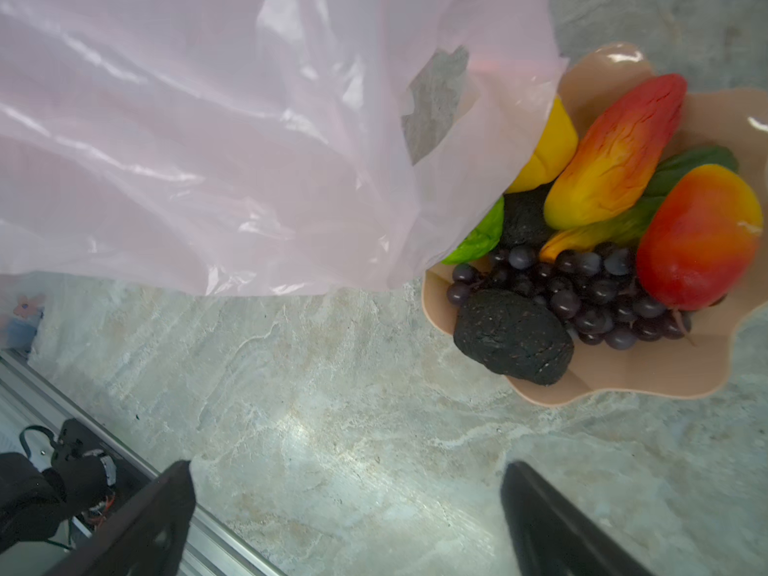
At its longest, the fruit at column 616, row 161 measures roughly 4.7 inches.
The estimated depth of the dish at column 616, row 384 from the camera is 9.5 inches.
